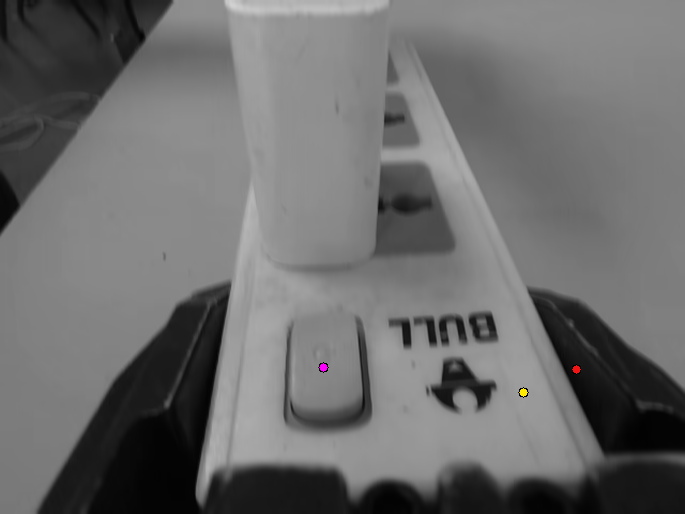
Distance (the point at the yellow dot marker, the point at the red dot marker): 1.4 cm
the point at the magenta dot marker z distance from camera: 6.5 cm
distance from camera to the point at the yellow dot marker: 6.3 cm
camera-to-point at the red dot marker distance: 7.0 cm
